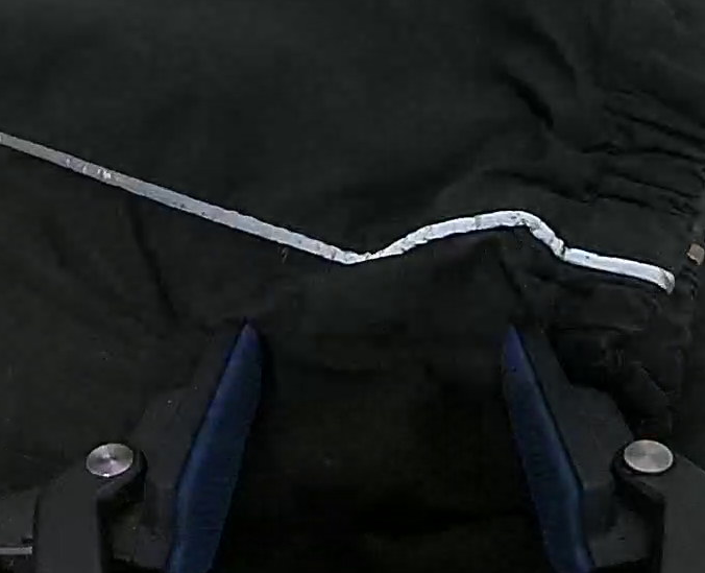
When you look at this picture and think about how far things are from the camera, which would you say is nearer, the spot at x=257, y=381 or the spot at x=81, y=209? Answer in a sentence.

Depth-wise, of the spot at x=257, y=381 and the spot at x=81, y=209, the nearer is the spot at x=257, y=381.

Find the distance between the spot at x=81, y=209 and the spot at x=689, y=258. Use inches. Answer in a sentence.

As the crow flies, the spot at x=81, y=209 to the spot at x=689, y=258 is 5.5 inches.

For the spot at x=163, y=189 and the spot at x=689, y=258, how much farther from the camera is the first (inches)? Answer in a sentence.

The difference in camera distance, the spot at x=163, y=189 minus the spot at x=689, y=258, is 0.9 inches.

How much distance lies between the spot at x=163, y=189 and the spot at x=84, y=405, point to point (inches)? Answer in a sentence.

distance from the spot at x=163, y=189 to the spot at x=84, y=405 is roughly 2.1 inches

How long would a straight line from the spot at x=552, y=158 to the spot at x=257, y=381 be (inches)? Answer in a sentence.

The spot at x=552, y=158 and the spot at x=257, y=381 are 3.1 inches apart.

